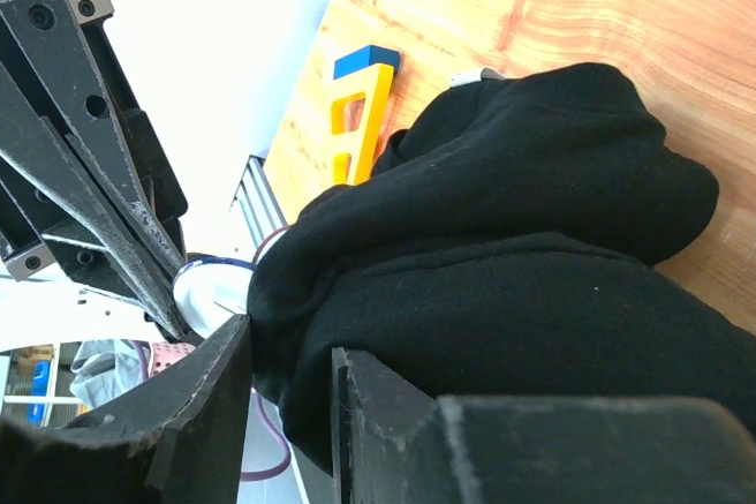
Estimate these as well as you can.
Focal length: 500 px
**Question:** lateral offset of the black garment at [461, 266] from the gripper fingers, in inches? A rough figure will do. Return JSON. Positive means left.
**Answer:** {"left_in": -2}

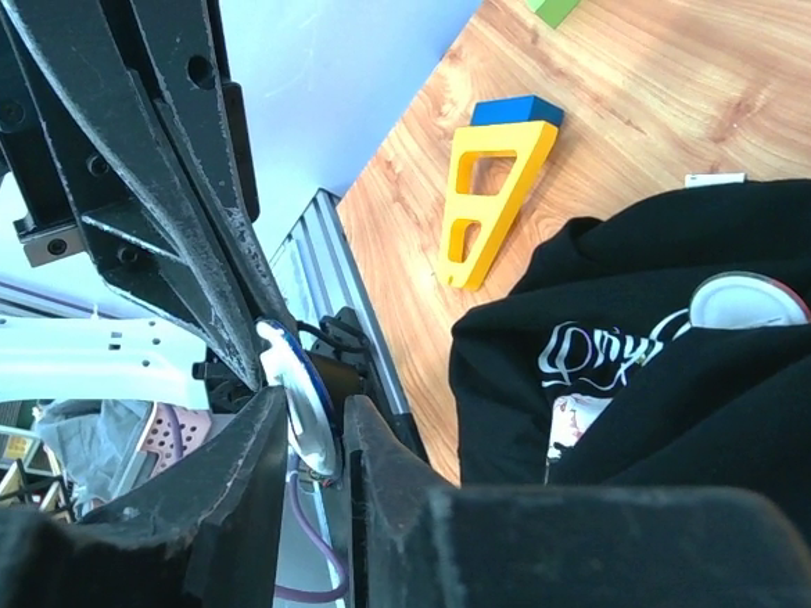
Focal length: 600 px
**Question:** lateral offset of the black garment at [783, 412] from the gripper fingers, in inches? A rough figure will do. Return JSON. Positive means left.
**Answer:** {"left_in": -6}

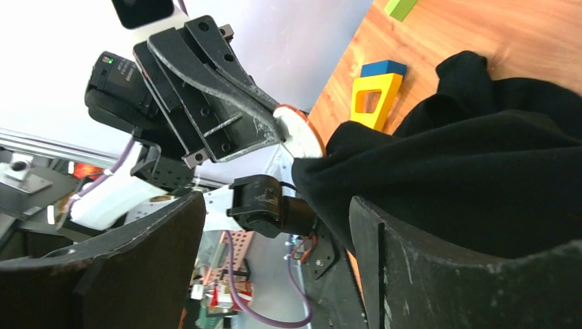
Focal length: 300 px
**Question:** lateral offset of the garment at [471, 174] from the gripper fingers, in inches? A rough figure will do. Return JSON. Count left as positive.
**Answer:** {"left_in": -4}

